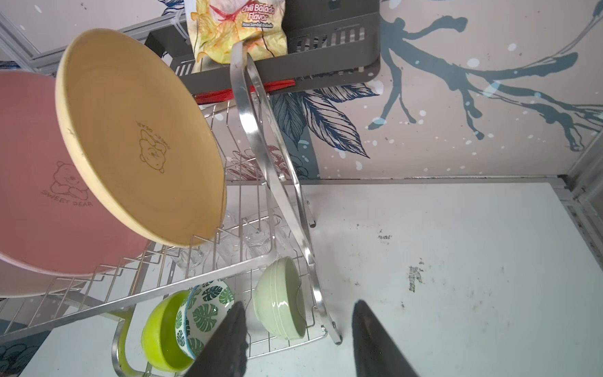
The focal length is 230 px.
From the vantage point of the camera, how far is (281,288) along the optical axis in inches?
13.31

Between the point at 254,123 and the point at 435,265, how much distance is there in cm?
43.5

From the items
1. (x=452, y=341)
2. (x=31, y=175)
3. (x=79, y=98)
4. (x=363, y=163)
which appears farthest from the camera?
(x=363, y=163)

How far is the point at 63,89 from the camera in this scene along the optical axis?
0.456 feet

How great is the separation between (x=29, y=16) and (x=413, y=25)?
0.797 metres

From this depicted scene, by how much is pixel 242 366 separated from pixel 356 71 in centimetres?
30.6

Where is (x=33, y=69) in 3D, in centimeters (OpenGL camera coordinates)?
(-66.0, 27.5, -55.2)

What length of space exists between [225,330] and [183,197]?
0.197m

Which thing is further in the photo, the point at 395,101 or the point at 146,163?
the point at 395,101

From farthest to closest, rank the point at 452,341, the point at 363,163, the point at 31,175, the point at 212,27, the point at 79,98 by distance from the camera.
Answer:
the point at 363,163, the point at 452,341, the point at 212,27, the point at 31,175, the point at 79,98

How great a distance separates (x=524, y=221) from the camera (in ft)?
1.505

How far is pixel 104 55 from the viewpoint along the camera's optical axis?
179 mm

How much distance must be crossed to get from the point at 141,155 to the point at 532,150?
695 millimetres

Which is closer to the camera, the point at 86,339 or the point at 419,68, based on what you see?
the point at 419,68

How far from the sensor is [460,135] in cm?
50.3

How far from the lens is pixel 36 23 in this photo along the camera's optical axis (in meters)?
0.499

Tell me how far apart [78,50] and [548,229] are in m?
0.701

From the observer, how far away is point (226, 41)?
31.0 centimetres

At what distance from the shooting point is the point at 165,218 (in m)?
0.203

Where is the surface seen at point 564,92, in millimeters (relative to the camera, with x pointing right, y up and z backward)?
(457, 158, -399)

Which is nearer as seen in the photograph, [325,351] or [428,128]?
[325,351]

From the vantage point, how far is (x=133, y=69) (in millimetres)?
211

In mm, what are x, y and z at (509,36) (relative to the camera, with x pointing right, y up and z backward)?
(331, 227, -361)
